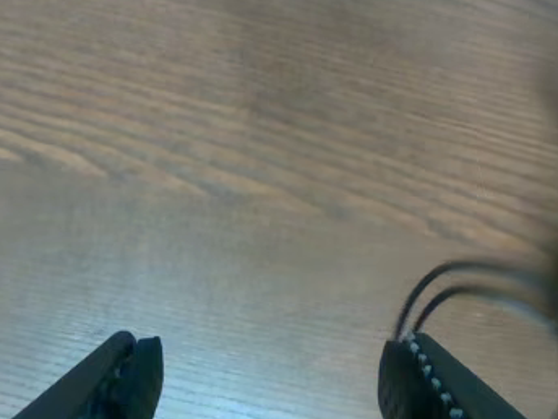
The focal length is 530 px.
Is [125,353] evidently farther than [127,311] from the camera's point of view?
No

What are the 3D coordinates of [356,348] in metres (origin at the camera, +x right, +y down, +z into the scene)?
(0.056, 0.101, 0.393)

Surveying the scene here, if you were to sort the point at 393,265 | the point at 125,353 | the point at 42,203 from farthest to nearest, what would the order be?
the point at 393,265, the point at 42,203, the point at 125,353

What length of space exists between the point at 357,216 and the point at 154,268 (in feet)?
0.504

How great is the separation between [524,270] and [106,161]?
32.8cm

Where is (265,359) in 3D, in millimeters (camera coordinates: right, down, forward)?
(-10, 107, 384)

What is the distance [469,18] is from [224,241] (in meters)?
0.267

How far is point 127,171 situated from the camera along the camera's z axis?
1.245ft

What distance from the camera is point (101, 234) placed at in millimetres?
375

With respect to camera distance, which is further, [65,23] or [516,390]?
[516,390]

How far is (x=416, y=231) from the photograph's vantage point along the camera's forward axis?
404 mm

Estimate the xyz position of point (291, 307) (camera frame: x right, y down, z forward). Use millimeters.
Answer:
(9, 71, 388)

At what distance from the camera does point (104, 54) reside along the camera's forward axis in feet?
1.256

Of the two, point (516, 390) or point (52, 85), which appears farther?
point (516, 390)

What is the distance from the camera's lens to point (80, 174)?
1.231ft

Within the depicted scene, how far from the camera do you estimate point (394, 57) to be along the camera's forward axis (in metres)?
0.411

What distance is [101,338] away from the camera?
0.371 meters

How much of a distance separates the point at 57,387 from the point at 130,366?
0.020m

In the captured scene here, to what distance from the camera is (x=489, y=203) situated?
0.413m

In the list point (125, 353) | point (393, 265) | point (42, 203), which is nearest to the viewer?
point (125, 353)

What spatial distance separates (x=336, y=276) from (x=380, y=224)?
51 millimetres

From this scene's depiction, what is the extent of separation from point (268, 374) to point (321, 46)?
24.8 centimetres

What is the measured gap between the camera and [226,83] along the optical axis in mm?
393
